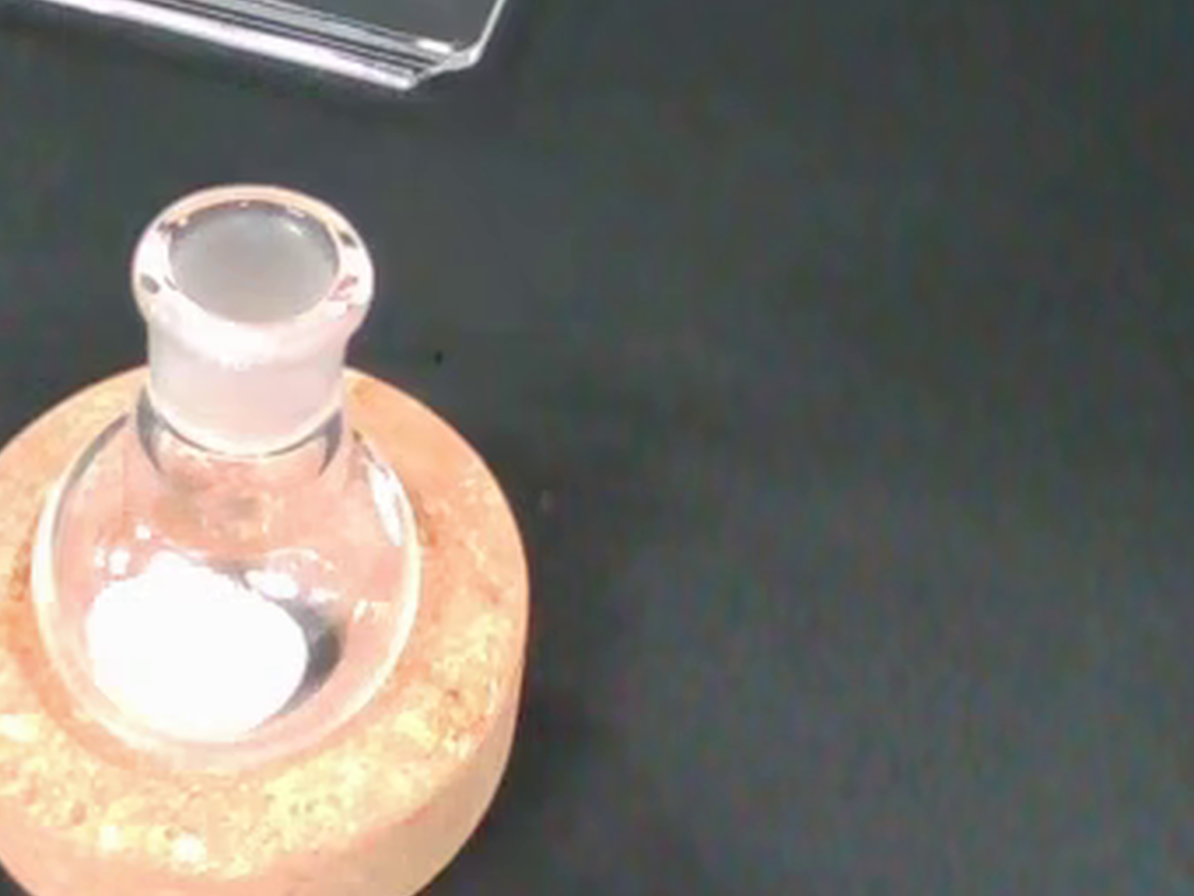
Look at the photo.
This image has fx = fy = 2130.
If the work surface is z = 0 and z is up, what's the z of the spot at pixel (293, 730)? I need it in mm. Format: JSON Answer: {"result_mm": 35}
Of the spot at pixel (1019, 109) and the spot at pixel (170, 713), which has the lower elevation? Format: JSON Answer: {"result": "spot at pixel (1019, 109)"}
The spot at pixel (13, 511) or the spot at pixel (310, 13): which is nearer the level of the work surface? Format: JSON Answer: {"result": "spot at pixel (310, 13)"}
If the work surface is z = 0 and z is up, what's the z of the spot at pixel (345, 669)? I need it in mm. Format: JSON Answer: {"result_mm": 37}
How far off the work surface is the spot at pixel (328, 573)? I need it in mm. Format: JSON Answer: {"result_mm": 45}
